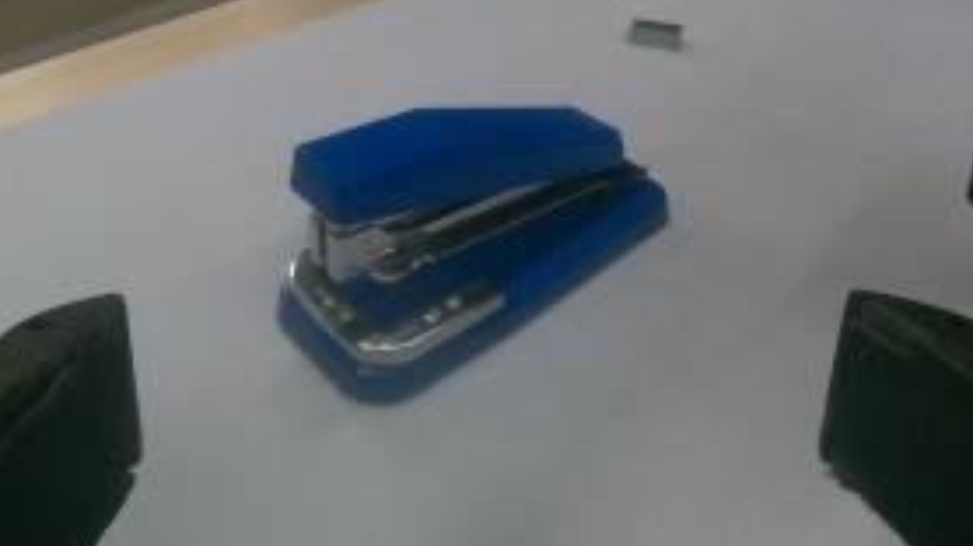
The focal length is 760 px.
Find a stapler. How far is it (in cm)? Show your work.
Location: (477, 201)
Edges: (282, 320), (588, 116)
Size in the image = √((588 − 282)² + (320 − 116)²) = 368 px
Real size ≈ 11.5 cm
Depth = focal length × real size ÷ size in the image = 760 × 11.5 ÷ 368 = 23.8 cm
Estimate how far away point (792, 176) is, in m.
0.28
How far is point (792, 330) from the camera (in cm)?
22.5
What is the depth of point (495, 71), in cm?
35.1
